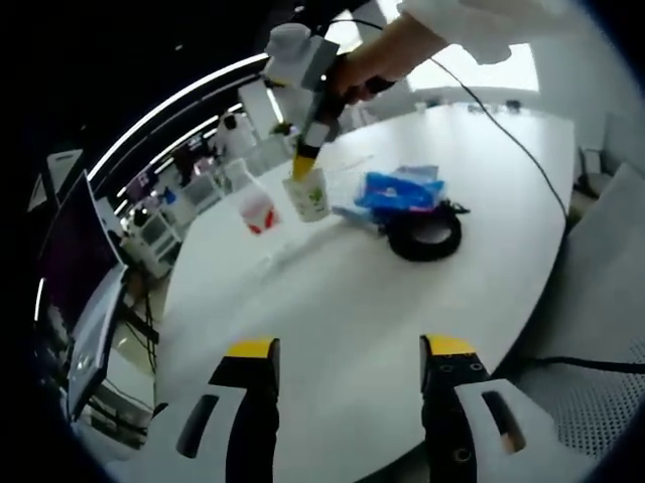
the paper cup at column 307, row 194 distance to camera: 298 millimetres
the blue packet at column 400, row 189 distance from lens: 325 millimetres
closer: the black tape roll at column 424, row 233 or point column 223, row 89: The black tape roll at column 424, row 233
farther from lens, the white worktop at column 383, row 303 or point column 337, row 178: Point column 337, row 178
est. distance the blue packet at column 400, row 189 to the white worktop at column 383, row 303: 189 millimetres
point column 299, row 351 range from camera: 209 millimetres
